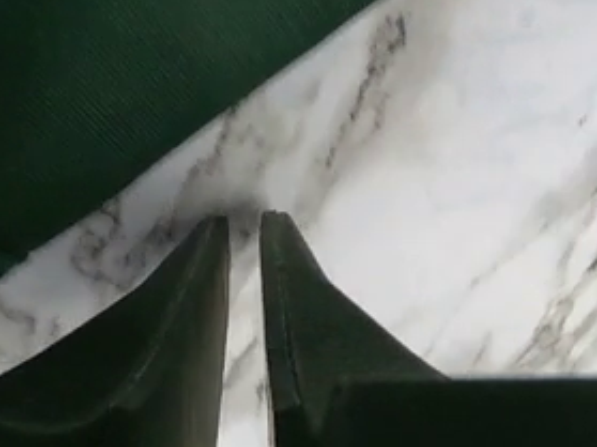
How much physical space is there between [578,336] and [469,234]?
3.03 inches

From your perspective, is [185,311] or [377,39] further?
[377,39]

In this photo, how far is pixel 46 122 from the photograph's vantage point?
4.77 inches

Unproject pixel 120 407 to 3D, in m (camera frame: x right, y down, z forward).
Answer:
(-0.015, 0.015, 0.070)

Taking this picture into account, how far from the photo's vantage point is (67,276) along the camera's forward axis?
14.5cm

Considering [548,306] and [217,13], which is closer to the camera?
[217,13]

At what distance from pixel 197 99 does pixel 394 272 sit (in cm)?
7.2

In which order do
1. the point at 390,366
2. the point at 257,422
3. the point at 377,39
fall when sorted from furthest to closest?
1. the point at 257,422
2. the point at 377,39
3. the point at 390,366

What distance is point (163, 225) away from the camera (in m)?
0.146

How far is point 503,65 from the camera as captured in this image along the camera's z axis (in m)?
0.157

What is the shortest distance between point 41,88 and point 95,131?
0.039ft

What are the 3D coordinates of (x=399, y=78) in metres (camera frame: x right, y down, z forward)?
(0.018, -0.026, 0.147)

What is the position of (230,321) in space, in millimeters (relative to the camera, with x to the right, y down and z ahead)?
(-14, 19, 171)

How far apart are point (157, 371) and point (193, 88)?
56mm

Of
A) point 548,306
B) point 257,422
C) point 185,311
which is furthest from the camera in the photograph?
point 548,306

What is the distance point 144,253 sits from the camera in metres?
0.149

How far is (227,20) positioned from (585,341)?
168mm

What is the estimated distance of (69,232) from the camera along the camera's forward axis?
0.454 ft

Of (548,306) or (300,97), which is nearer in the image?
(300,97)

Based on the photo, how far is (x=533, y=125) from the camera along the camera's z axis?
0.567 ft

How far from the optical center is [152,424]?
8.8 cm

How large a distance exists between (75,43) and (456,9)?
66 millimetres

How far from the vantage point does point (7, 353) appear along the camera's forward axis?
0.494 ft
